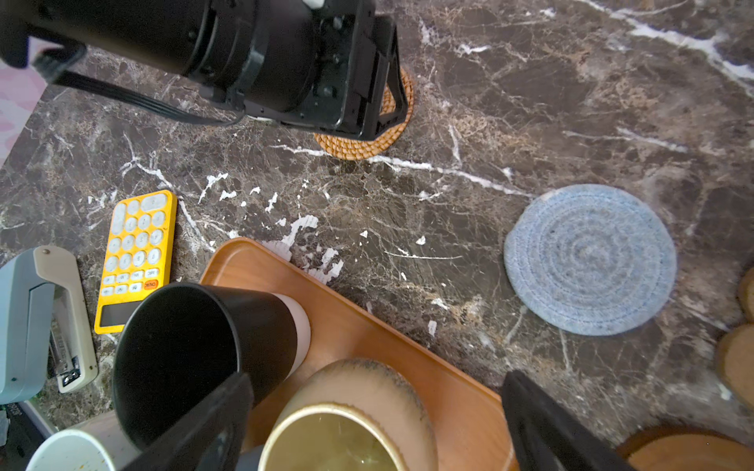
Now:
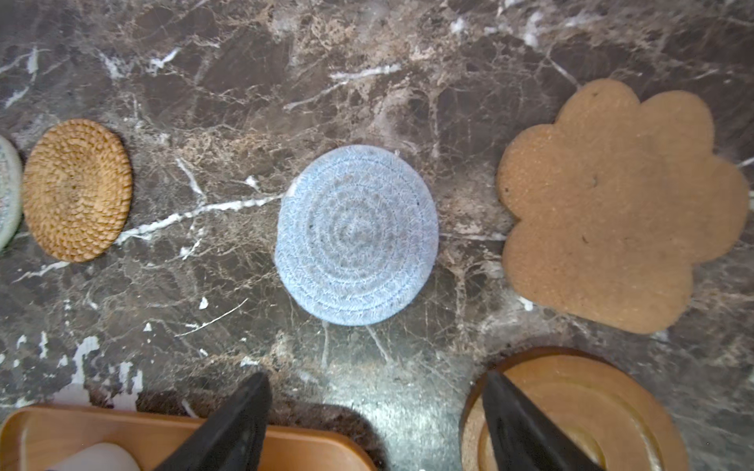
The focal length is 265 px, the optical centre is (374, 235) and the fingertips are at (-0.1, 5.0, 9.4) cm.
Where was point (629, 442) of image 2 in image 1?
out of view
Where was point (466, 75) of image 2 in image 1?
[748, 185]
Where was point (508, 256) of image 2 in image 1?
[732, 346]
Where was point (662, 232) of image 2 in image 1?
out of view
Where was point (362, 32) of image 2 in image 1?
[662, 109]
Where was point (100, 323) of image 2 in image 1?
[326, 210]
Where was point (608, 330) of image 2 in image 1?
out of view
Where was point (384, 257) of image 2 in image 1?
[609, 287]
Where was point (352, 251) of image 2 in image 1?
[582, 269]
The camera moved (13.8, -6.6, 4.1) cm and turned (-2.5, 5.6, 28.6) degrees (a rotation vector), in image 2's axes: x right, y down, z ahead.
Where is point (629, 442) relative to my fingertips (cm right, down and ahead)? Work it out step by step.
Match in image 1: out of view, so can't triangulate
Estimated depth ≈ 13.7 cm
Right of the camera ≈ 13.3 cm
Down from the camera ≈ 10.1 cm
From the fingertips = (right, down, depth) - fingertips = (13.3, 10.1, 13.7) - (-0.1, 5.0, 9.4) = (13.4, 5.1, 4.3) cm
If I closed now, would that point be between the fingertips? no
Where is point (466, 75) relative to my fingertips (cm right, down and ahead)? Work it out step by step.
Match in image 1: (748, 185)
Lens distortion: small
Corrected for the turn = (748, 185) rotated by (2.5, -5.6, -28.6) degrees = (624, 27)
Parallax in x = 624 - 466 = 158 px
Pixels from centre = 624 - 374 = 250 px
Depth = (focal length × move right - pixels from centre × move ahead) / parallax = (265 × 13.8 - 250 × 4.1) / 158 = (3657 - 1025) / 158 = 2632 / 158 = 16.7 cm
Right of the camera ≈ 5.8 cm
Down from the camera ≈ -9.5 cm
From the fingertips = (right, down, depth) - fingertips = (5.8, -9.5, 16.7) - (-0.1, 5.0, 9.4) = (5.9, -14.5, 7.3) cm
If I closed now, would that point be between the fingertips? no
